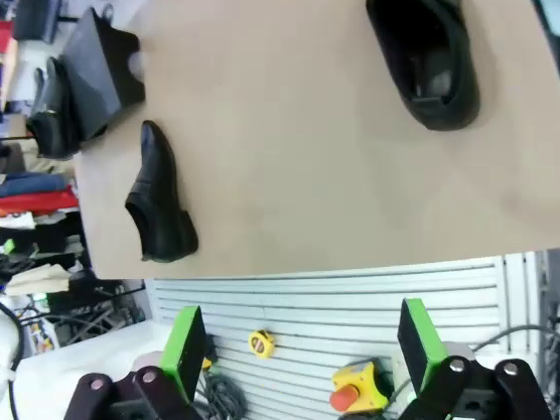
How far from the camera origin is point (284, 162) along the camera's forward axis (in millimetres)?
490

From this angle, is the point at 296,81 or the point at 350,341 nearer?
the point at 296,81

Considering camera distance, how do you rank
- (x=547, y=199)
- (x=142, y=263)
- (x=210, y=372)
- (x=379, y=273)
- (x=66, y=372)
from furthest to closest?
(x=66, y=372) > (x=210, y=372) > (x=142, y=263) > (x=379, y=273) > (x=547, y=199)

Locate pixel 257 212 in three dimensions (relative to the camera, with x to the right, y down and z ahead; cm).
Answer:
(-3.3, 0.3, 53.6)

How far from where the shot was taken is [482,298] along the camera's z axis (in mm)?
462

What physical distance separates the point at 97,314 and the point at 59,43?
2.722 metres

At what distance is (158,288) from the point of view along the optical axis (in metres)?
1.058

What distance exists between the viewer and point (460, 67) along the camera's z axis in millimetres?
256

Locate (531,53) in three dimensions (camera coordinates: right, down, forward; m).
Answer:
(0.240, -0.151, 0.270)

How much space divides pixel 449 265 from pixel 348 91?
0.948 ft

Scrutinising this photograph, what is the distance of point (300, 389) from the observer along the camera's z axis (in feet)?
2.402

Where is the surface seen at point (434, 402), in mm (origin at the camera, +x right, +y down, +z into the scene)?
(41, 52, 82)

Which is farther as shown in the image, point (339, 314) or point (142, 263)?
point (142, 263)

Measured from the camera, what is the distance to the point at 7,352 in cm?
72.7

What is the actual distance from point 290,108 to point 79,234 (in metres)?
1.767

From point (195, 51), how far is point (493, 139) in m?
0.489

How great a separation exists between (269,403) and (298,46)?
775mm

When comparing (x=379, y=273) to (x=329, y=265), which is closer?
(x=329, y=265)

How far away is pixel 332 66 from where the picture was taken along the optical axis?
418mm

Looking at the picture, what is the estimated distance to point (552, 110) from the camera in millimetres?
267

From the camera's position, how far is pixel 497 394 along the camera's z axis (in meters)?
0.084

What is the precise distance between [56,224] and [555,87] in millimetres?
2104

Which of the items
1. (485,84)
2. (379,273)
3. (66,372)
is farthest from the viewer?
(66,372)
